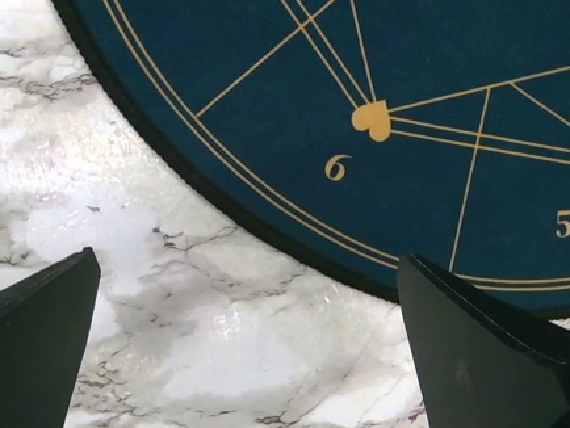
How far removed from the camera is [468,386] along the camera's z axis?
0.332ft

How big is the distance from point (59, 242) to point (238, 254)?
0.09 m

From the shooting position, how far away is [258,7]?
0.27 m

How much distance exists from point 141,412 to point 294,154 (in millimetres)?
160

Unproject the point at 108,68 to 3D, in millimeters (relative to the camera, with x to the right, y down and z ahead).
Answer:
(-89, -73, 253)

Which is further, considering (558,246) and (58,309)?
(558,246)

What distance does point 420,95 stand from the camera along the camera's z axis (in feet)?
0.95

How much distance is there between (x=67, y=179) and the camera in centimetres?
25.6

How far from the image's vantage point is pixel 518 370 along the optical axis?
0.267ft

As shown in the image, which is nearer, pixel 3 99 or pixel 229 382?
pixel 3 99

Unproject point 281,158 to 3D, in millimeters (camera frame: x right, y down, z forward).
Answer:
(-2, -30, 275)

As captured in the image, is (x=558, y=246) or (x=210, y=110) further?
(x=558, y=246)

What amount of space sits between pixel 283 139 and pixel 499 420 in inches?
8.05

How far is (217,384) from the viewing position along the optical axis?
0.28 m

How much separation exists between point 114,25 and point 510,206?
243 millimetres

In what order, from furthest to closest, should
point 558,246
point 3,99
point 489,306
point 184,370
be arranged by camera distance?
point 558,246, point 184,370, point 3,99, point 489,306

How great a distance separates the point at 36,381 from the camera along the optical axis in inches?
4.33

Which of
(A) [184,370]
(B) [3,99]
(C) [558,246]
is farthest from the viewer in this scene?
(C) [558,246]

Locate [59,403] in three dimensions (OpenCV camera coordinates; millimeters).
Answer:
(-54, 46, 123)

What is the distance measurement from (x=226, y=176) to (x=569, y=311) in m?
0.23

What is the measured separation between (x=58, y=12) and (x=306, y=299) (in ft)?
0.65

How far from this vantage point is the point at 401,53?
28.6 cm

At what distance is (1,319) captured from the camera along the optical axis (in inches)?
3.73
